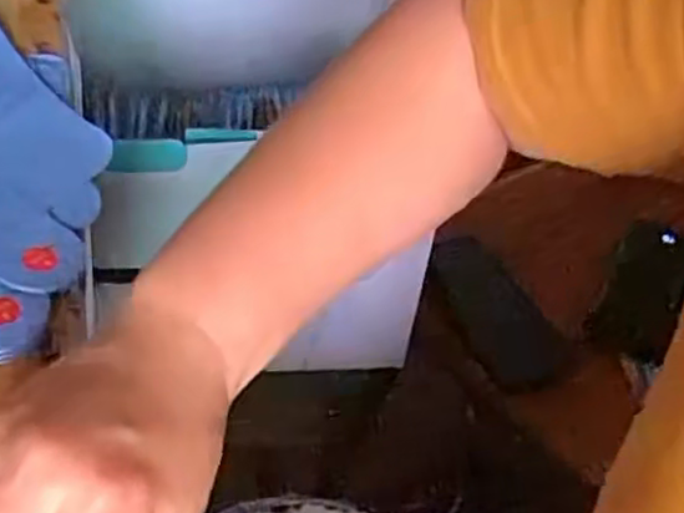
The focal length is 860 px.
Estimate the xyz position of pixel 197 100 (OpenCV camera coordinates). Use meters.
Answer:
(-0.137, -0.147, 0.793)

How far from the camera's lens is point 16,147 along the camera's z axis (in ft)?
1.33

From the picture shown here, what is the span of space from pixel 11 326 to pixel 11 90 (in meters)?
0.16

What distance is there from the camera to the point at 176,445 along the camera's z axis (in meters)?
0.26

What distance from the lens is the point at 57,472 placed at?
0.23m

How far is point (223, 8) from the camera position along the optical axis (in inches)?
30.88

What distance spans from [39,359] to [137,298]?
0.07 meters

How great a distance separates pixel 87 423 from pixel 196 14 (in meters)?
0.60

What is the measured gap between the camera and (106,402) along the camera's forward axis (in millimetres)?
256

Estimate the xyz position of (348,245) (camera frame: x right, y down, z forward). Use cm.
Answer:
(0.1, -0.4, 34.2)

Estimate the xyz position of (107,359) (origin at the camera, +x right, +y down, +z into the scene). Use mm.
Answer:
(-77, 34, 275)

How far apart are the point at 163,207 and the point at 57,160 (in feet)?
0.60

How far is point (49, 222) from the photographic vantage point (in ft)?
1.24

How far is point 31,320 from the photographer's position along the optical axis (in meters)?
0.34

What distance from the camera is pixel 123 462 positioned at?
24.2 centimetres

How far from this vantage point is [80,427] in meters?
0.25

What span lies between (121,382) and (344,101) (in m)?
0.15
